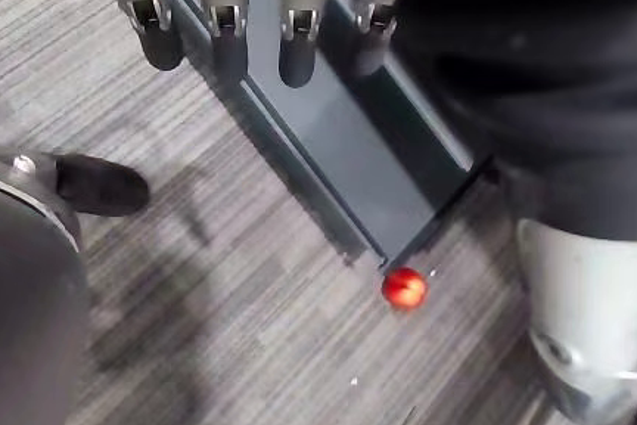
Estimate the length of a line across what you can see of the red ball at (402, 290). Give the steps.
Actual span ≈ 5.8 cm
Edge pixels: (390, 303), (419, 274)
Span in pixels = √((419 - 390)² + (303 - 274)²) = 41 px
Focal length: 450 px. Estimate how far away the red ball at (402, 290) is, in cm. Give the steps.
Depth = focal length × actual span / span in pixels = 450 × 5.8 / 41 = 63.7 cm
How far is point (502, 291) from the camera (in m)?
0.73
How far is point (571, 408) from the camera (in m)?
0.12
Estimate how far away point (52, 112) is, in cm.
53.3
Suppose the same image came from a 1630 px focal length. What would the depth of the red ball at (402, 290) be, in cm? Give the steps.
Depth = focal length × actual span / span in pixels = 1630 × 5.8 / 41 = 230.6 cm
